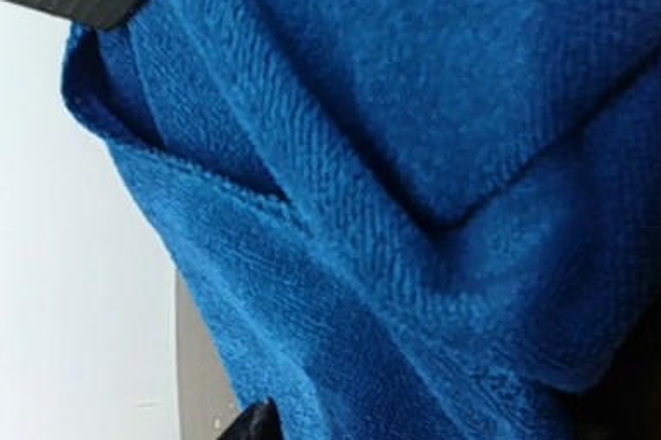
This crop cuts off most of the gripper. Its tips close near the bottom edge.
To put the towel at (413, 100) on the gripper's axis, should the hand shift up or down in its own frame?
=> up
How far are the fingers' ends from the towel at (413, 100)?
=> 59 mm
